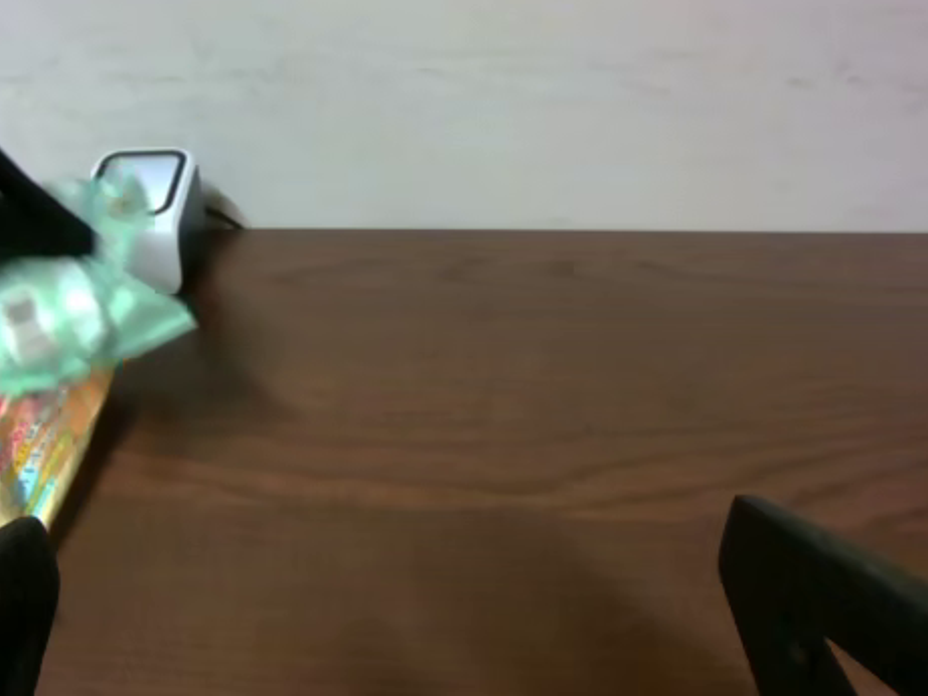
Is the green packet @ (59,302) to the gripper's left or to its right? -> left
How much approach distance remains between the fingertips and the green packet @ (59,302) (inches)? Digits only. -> 7.3
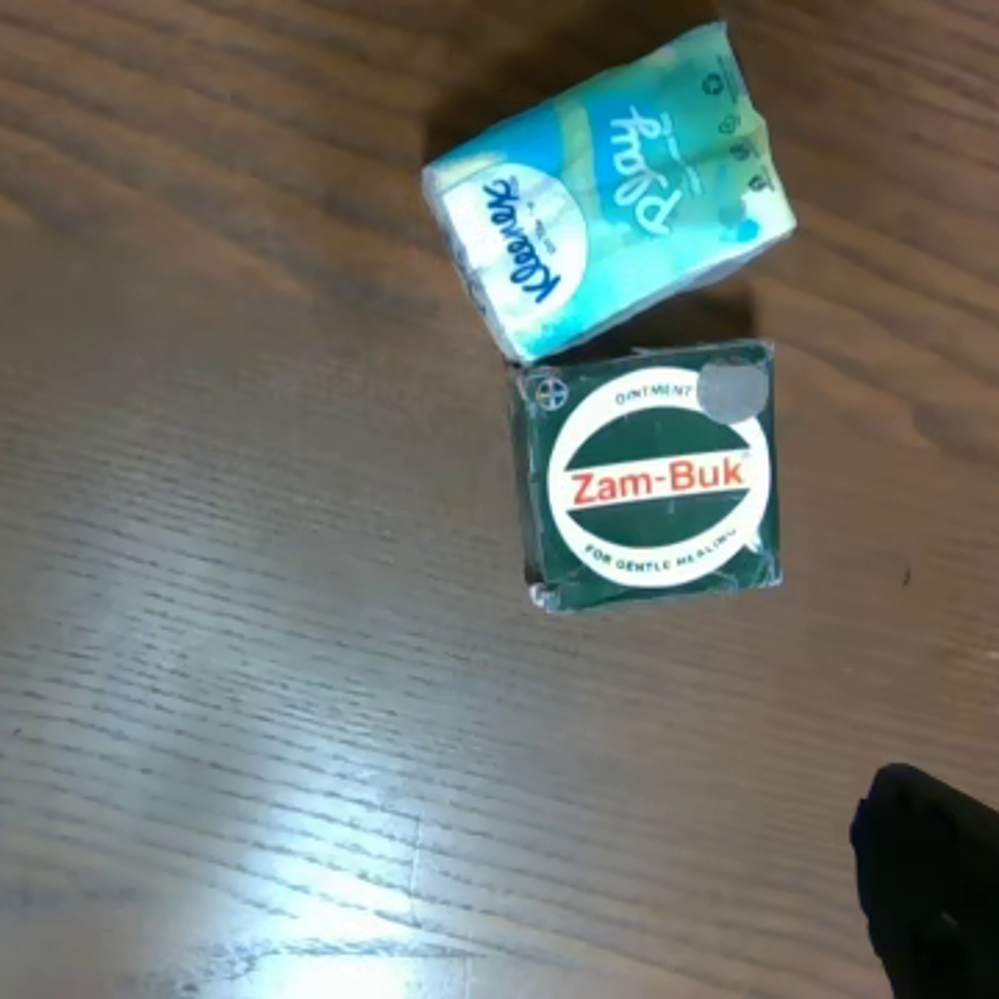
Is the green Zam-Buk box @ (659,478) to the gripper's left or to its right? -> right
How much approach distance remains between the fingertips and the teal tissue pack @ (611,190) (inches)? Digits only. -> 5.6
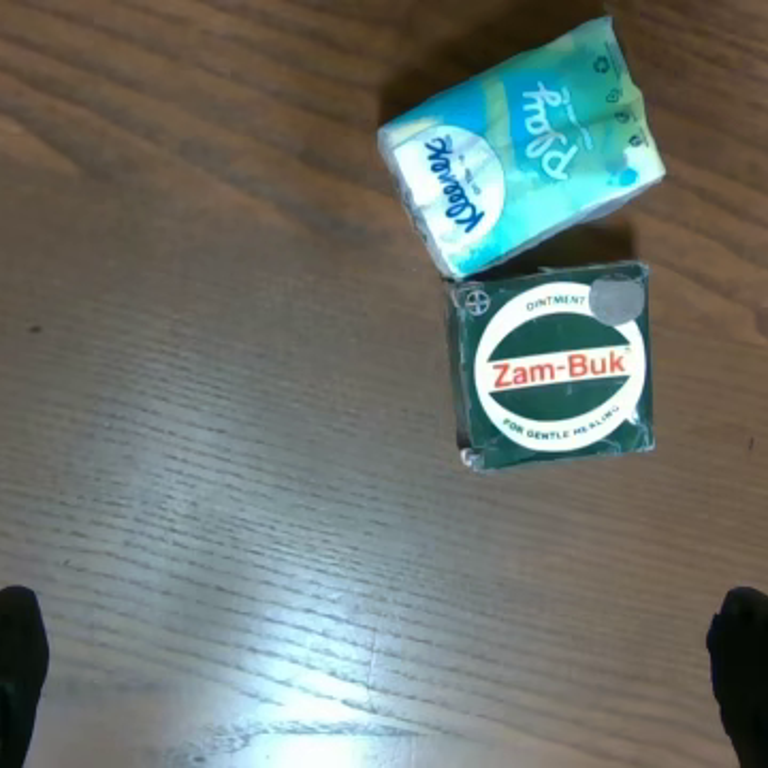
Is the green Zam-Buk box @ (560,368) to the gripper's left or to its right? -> right
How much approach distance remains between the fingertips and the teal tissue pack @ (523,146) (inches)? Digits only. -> 5.6
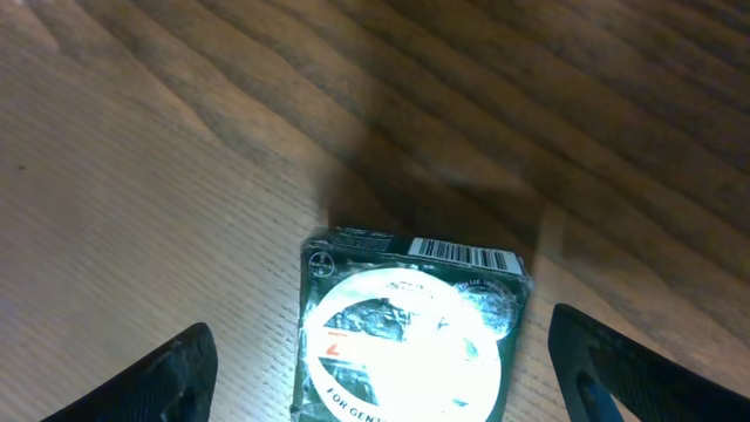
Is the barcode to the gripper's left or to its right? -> right
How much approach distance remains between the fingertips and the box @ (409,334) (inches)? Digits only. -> 0.4
